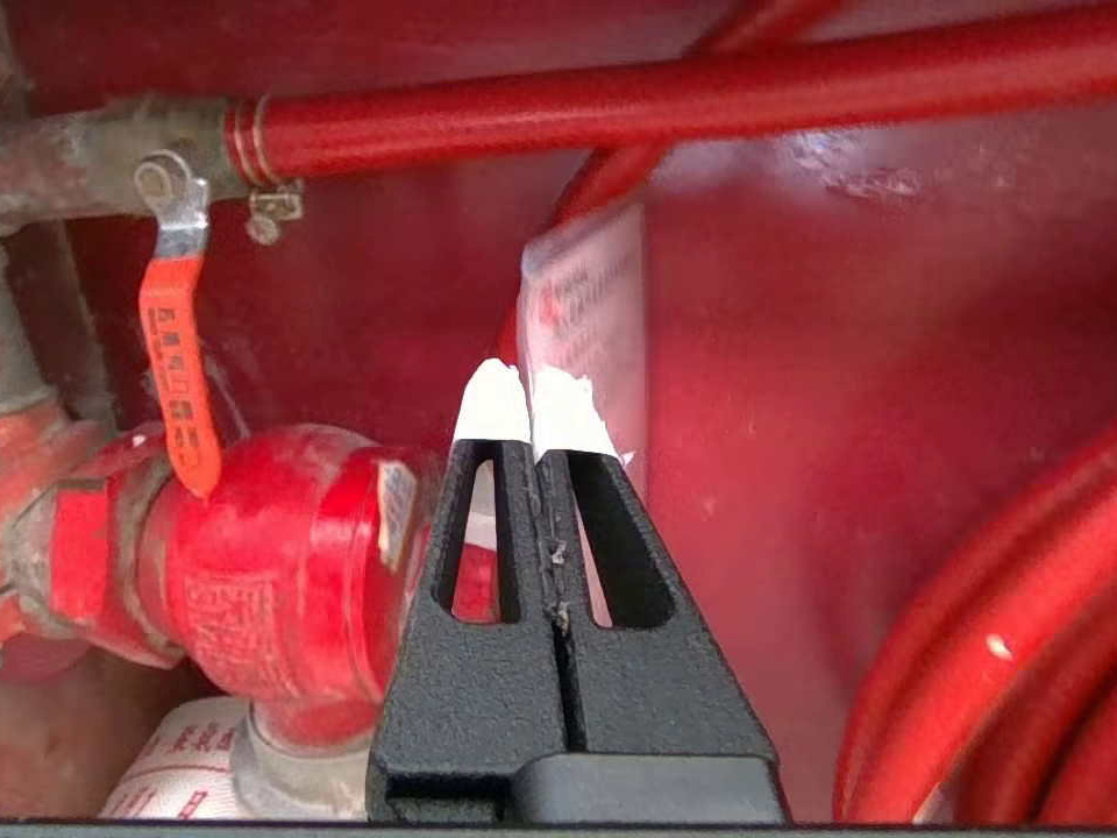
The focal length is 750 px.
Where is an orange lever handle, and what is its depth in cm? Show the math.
Pixel: (165, 298)
Endpoints: (169, 258), (191, 491)
Apparent span = √((191 − 169)² + (491 − 258)²) = 234 px
Physical span ≈ 7.2 cm
Depth = focal length × physical span ÷ apparent span = 750 × 7.2 ÷ 234 = 23.1 cm
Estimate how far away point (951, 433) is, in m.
0.273
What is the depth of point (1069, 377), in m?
0.254
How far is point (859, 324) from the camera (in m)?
0.271
